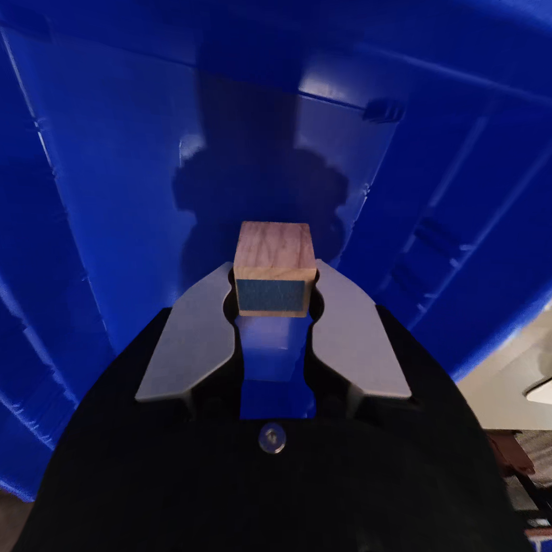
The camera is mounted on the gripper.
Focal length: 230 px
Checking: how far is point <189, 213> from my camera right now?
5.8 inches
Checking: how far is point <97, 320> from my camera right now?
7.5 inches
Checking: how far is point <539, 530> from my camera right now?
65.7 inches
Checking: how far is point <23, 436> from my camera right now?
5.8 inches
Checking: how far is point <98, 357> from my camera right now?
7.9 inches
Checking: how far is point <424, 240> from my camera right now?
4.1 inches
